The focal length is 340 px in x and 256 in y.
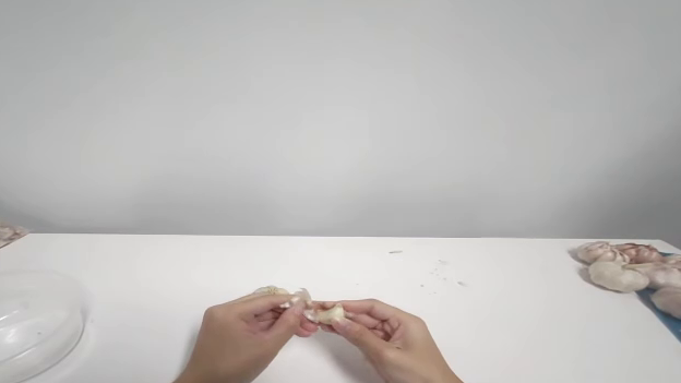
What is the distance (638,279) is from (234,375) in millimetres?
513

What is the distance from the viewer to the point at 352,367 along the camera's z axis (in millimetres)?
299

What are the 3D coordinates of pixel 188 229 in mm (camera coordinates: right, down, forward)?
(-256, 84, 546)

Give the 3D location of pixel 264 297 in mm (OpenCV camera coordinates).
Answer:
(-62, 116, 263)

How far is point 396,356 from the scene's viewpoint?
241mm

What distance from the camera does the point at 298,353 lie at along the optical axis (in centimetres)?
30.8

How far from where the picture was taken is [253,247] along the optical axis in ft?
1.53

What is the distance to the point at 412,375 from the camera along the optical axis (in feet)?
0.76

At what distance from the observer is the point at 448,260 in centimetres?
50.9

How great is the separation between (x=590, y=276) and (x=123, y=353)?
0.59 meters

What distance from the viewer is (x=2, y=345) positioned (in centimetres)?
26.8

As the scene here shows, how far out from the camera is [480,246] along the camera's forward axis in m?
0.55

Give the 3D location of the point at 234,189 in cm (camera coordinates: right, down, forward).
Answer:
(-19.5, -0.3, 61.1)

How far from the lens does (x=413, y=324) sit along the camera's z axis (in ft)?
0.89
